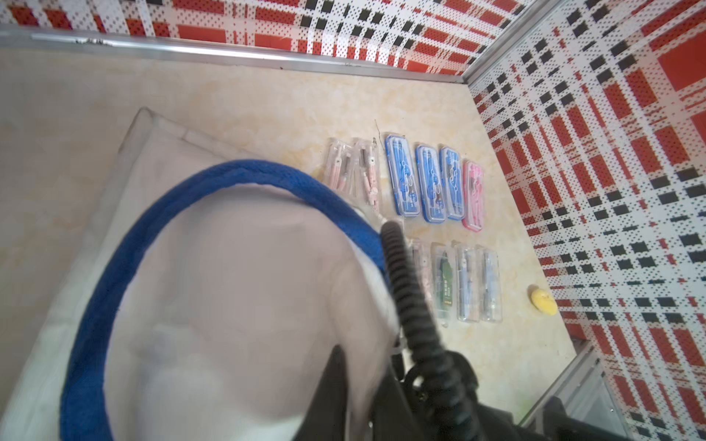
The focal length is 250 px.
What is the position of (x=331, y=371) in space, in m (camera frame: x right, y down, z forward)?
(-0.007, 0.044, 0.075)

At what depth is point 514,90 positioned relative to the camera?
26.27 inches

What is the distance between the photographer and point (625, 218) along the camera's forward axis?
53.8cm

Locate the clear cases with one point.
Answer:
[468,282]

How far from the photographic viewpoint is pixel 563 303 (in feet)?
2.207

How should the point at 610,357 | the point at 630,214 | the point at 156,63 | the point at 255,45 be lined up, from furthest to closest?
the point at 610,357
the point at 630,214
the point at 255,45
the point at 156,63

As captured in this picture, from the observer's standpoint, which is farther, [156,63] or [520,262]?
[520,262]

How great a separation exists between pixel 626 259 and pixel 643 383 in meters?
0.279

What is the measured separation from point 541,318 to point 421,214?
1.265 ft

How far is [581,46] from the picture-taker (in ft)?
1.772

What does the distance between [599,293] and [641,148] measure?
32.3cm

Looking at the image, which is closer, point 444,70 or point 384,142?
point 384,142

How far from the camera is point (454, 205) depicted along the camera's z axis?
52.8 centimetres

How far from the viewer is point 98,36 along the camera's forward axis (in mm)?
350

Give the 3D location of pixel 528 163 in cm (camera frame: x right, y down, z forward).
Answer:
(47.6, -13.9, 67.5)

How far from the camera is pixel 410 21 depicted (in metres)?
0.524

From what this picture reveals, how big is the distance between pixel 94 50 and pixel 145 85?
0.235 feet

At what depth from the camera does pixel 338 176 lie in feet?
1.436
